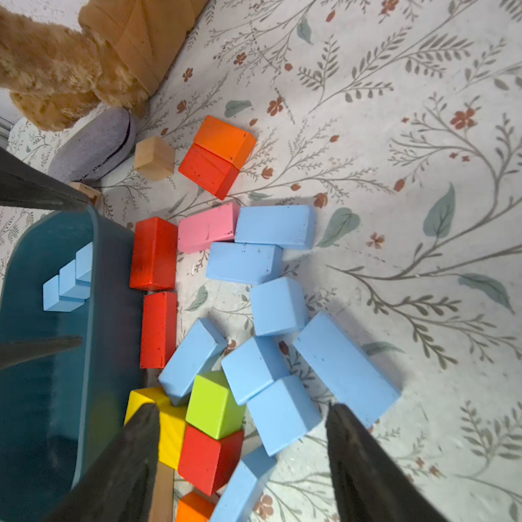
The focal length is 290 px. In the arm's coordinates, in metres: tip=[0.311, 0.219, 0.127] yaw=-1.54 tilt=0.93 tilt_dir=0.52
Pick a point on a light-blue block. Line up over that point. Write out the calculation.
Light-blue block: pixel (352, 377)
Going straight down, the gripper lands at: (333, 395)
Gap right in the picture ≈ 0.011 m
Gap up in the picture ≈ 0.010 m
Picture right, in the arm's axes = (cos(yaw), sin(yaw)) = (cos(-1.54), sin(-1.54)) = (0.031, -1.000)
Picture up, in the arm's axes = (-sin(yaw), cos(yaw)) = (1.000, 0.031)
Move = gap right · picture right + gap up · picture up = 0.011 · (0.031, -1.000) + 0.010 · (1.000, 0.031) = (0.010, -0.011) m
Goal = tip + move = (0.311, 0.219) + (0.010, -0.011) = (0.321, 0.208) m
Length of the move = √(0.010² + (-0.011)²) = 0.015 m
Lined up already (within 0.02 m)? 0.015 < 0.02, so yes
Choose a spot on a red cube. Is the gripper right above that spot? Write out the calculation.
Red cube: pixel (210, 457)
Going straight down, the gripper lands at: (333, 395)
Gap right in the picture ≈ -0.079 m
Gap up in the picture ≈ -0.038 m
Picture right, in the arm's axes = (cos(yaw), sin(yaw)) = (cos(-1.54), sin(-1.54)) = (0.031, -1.000)
Picture up, in the arm's axes = (-sin(yaw), cos(yaw)) = (1.000, 0.031)
Move = gap right · picture right + gap up · picture up = -0.079 · (0.031, -1.000) + (-0.038) · (1.000, 0.031) = (-0.040, 0.078) m
Goal = tip + move = (0.311, 0.219) + (-0.040, 0.078) = (0.271, 0.297) m
Length of the move = √((-0.040)² + 0.078²) = 0.088 m
Lined up (within 0.02 m)? 0.088 ≥ 0.02, so no
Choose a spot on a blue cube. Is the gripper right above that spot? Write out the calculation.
Blue cube: pixel (253, 365)
Going straight down, the gripper lands at: (333, 395)
Gap right in the picture ≈ -0.045 m
Gap up in the picture ≈ 0.015 m
Picture right, in the arm's axes = (cos(yaw), sin(yaw)) = (cos(-1.54), sin(-1.54)) = (0.031, -1.000)
Picture up, in the arm's axes = (-sin(yaw), cos(yaw)) = (1.000, 0.031)
Move = gap right · picture right + gap up · picture up = -0.045 · (0.031, -1.000) + 0.015 · (1.000, 0.031) = (0.014, 0.045) m
Goal = tip + move = (0.311, 0.219) + (0.014, 0.045) = (0.325, 0.264) m
Length of the move = √(0.014² + 0.045²) = 0.047 m
Lined up (within 0.02 m)? 0.047 ≥ 0.02, so no
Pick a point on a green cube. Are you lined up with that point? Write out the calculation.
Green cube: pixel (216, 414)
Going straight down, the gripper lands at: (333, 395)
Gap right in the picture ≈ -0.074 m
Gap up in the picture ≈ -0.014 m
Picture right, in the arm's axes = (cos(yaw), sin(yaw)) = (cos(-1.54), sin(-1.54)) = (0.031, -1.000)
Picture up, in the arm's axes = (-sin(yaw), cos(yaw)) = (1.000, 0.031)
Move = gap right · picture right + gap up · picture up = -0.074 · (0.031, -1.000) + (-0.014) · (1.000, 0.031) = (-0.016, 0.074) m
Goal = tip + move = (0.311, 0.219) + (-0.016, 0.074) = (0.295, 0.293) m
Length of the move = √((-0.016)² + 0.074²) = 0.076 m
Lined up (within 0.02 m)? 0.076 ≥ 0.02, so no
